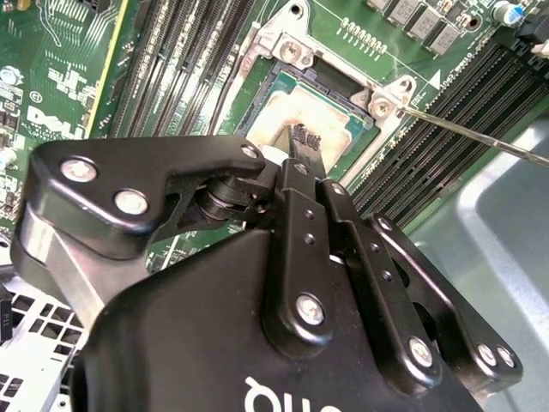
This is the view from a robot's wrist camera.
lens-to-surface at (507, 221) distance: 15.6 centimeters
the surface at (184, 211)/the surface at (153, 57) closer to camera: the surface at (184, 211)
depth at the surface at (484, 305): 14.5 centimeters
the surface at (131, 234) distance from the surface at (452, 235): 16.2 centimeters
sensor-to-surface at (131, 234) distance: 7.0 centimeters
